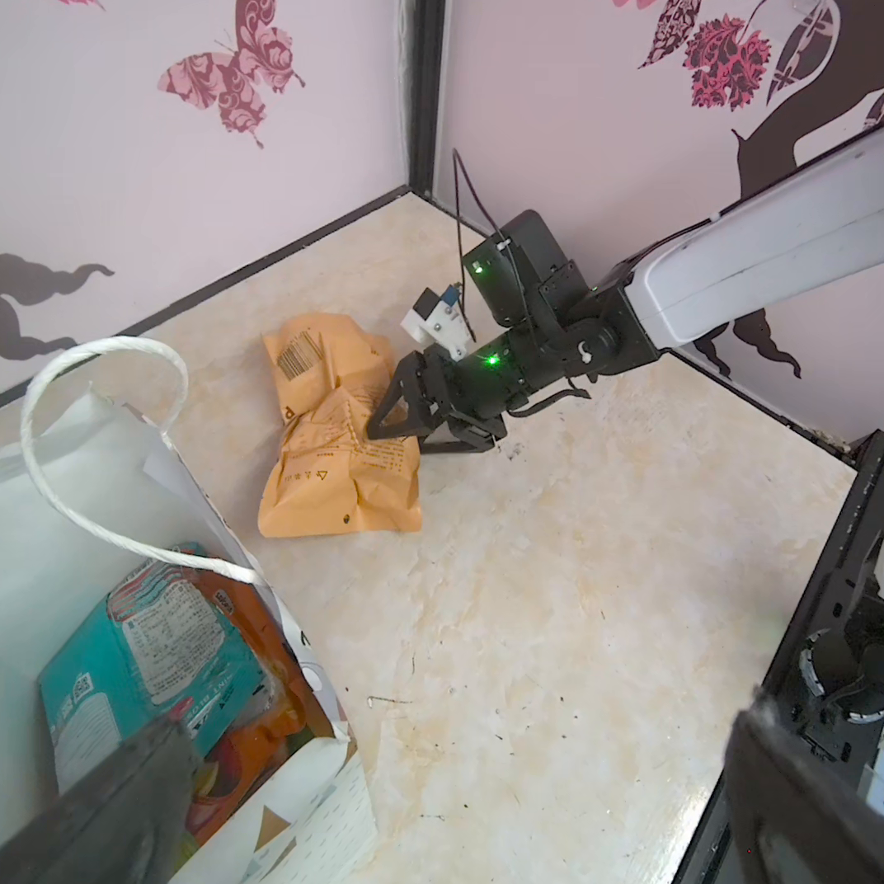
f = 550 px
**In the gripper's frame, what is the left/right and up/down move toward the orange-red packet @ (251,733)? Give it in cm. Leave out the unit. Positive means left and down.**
[10.3, 17.4]

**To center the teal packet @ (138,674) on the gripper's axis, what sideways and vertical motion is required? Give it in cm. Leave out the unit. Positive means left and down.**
[17.7, 17.1]

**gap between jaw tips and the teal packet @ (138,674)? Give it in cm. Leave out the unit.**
29.7

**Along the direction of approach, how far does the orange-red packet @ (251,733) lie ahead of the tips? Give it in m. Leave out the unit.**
0.133

